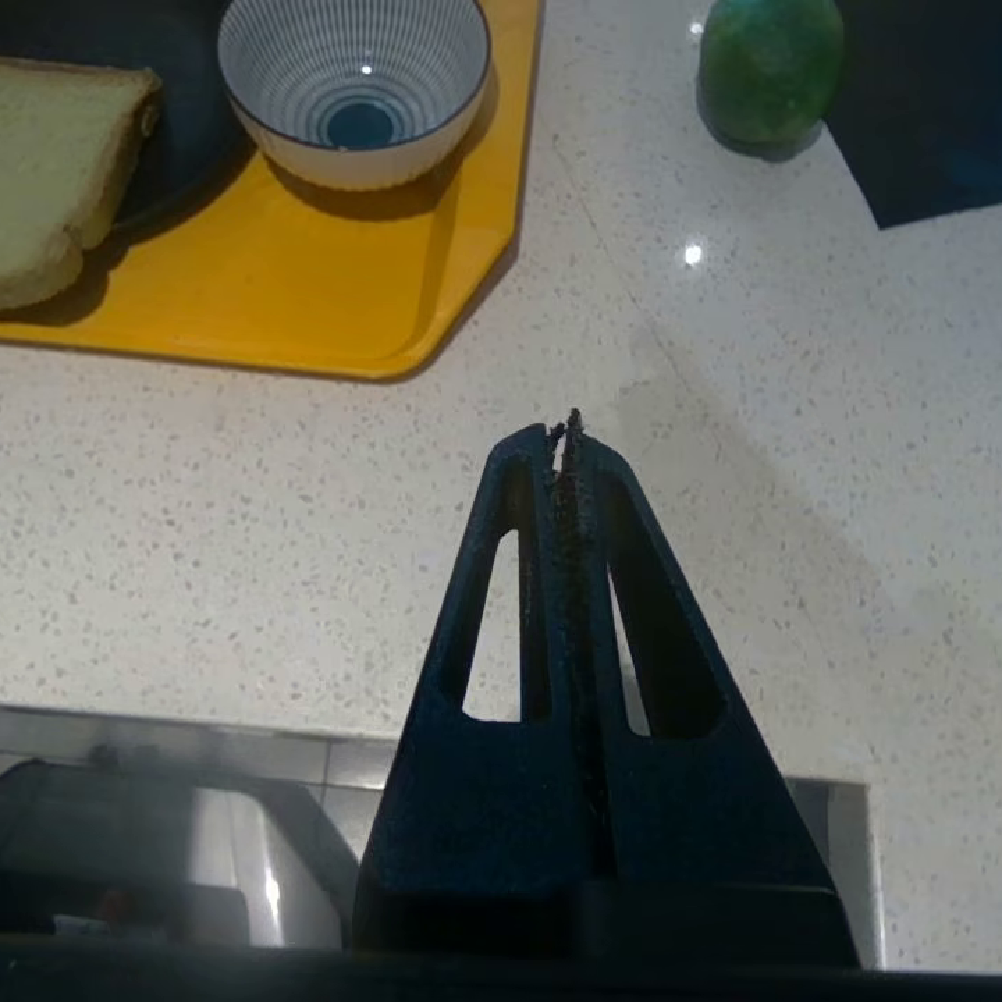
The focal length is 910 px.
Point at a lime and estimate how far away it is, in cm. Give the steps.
Position in the image: (770, 46)
Edge pixels: (700, 73), (838, 73)
Size in pixels = 838 - 700 = 138 px
True size: about 5.8 cm
Depth = focal length * true size / size in pixels = 910 * 5.8 / 138 = 38.2 cm
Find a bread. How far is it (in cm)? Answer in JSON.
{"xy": [2, 164], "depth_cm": 37.0}
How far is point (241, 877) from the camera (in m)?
0.870
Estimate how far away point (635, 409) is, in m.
0.381
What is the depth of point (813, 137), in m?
0.430
